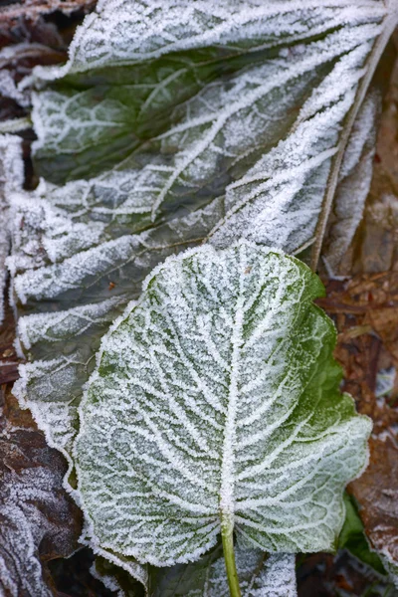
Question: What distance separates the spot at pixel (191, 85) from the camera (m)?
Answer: Close to 0.383 metres.

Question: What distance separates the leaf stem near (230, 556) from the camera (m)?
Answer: Close to 0.319 metres.

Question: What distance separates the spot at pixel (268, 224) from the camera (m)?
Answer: Close to 0.345 metres.

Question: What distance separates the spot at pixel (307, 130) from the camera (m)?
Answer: Close to 0.354 metres.

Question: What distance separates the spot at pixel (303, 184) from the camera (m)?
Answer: Close to 0.354 metres.

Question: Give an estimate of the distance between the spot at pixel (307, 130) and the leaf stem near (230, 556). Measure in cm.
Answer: approx 17.8 centimetres

